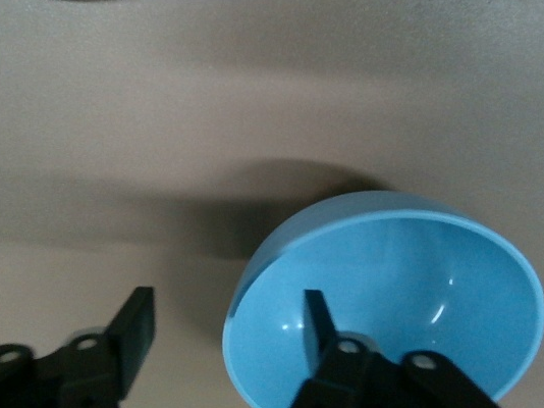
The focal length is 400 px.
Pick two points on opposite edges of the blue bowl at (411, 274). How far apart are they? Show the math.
Physical size: about 12.6 cm
Opposite edges: (231, 307), (541, 289)
Size in the image = sqrt((541 - 231)^2 + (307 - 289)^2) = 311 px
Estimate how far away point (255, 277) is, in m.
0.148
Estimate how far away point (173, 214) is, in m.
0.203
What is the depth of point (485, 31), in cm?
16.7
